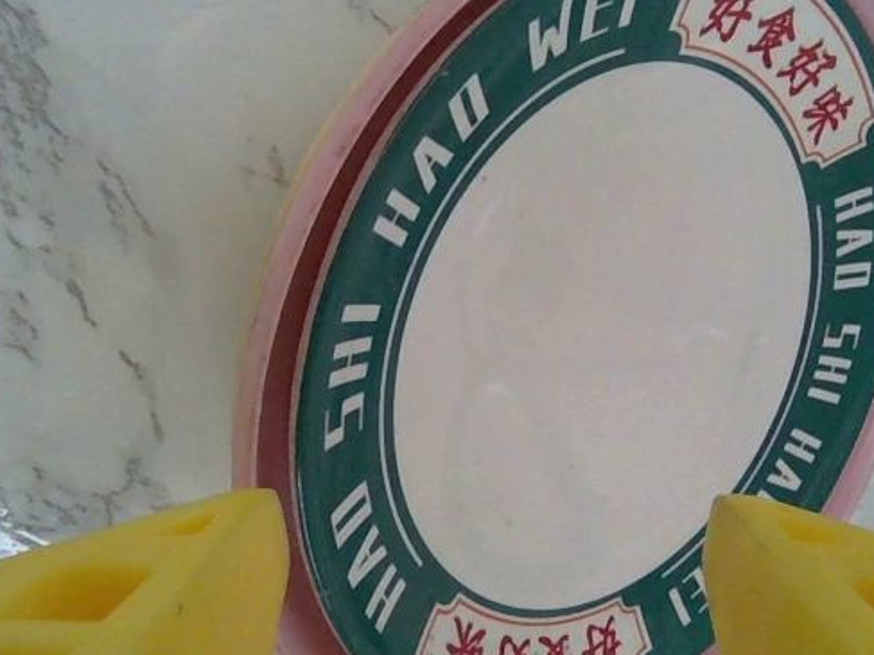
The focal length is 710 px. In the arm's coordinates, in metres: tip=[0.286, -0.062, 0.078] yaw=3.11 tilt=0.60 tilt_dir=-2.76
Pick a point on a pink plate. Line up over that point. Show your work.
Pink plate: at (286, 305)
Where the gripper would land: (385, 425)
Offset right in the picture: about -0.018 m
Offset up in the picture: about 0.027 m
Picture right, in the arm's axes = (cos(yaw), sin(yaw)) = (cos(3.11), sin(3.11)) = (-1.000, 0.032)
Picture up, in the arm's axes = (-sin(yaw), cos(yaw)) = (-0.032, -1.000)
Move = offset right * picture right + offset up * picture up = -0.018 * (-1.000, 0.032) + 0.027 * (-0.032, -1.000) = (0.017, -0.028) m
Goal = tip + move = (0.286, -0.062) + (0.017, -0.028) = (0.303, -0.090) m
Distance to move = sqrt(0.017^2 + (-0.028)^2) = 0.033 m
Already lined up (within 0.02 m)? 0.033 >= 0.02, so no
